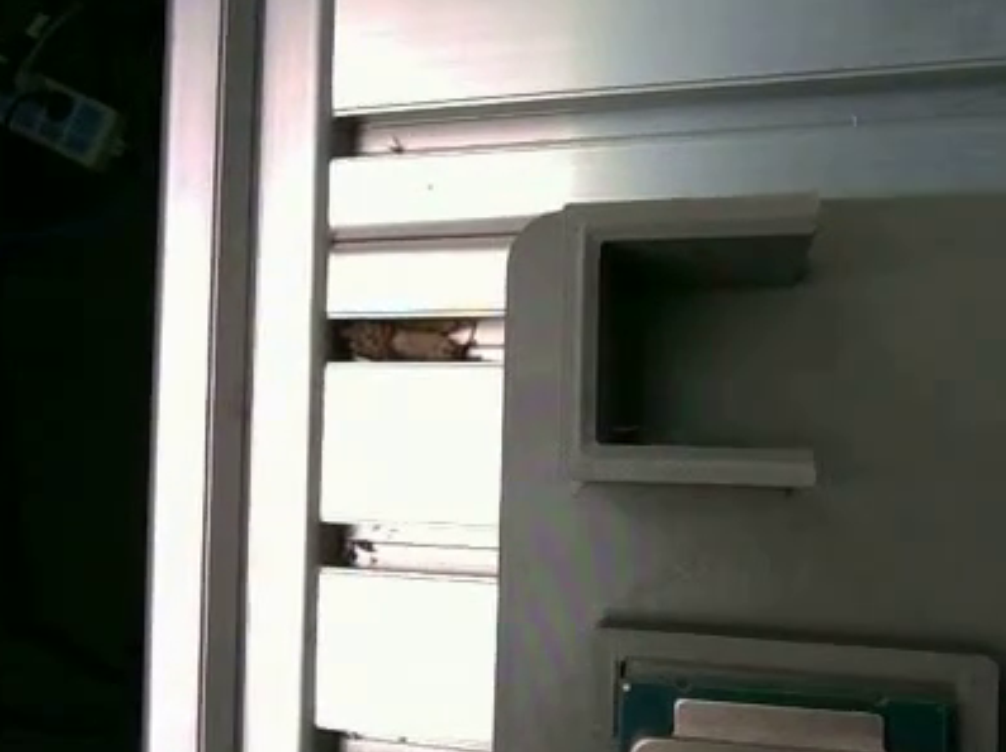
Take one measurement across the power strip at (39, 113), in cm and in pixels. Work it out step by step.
True size ~ 6.8 cm
Edges: (27, 139), (54, 82)
Apparent size = sqrt((54 - 27)**2 + (139 - 82)**2) = 63 px
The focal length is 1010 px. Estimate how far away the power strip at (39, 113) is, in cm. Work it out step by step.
Distance = focal length * true size / apparent size = 1010 * 6.8 / 63 = 109.0 cm
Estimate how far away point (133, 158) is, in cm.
103.9
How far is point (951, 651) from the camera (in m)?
0.14
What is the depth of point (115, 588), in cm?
105.3
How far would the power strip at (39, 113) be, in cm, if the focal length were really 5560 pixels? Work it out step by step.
Distance = focal length * true size / apparent size = 5560 * 6.8 / 63 = 600.1 cm
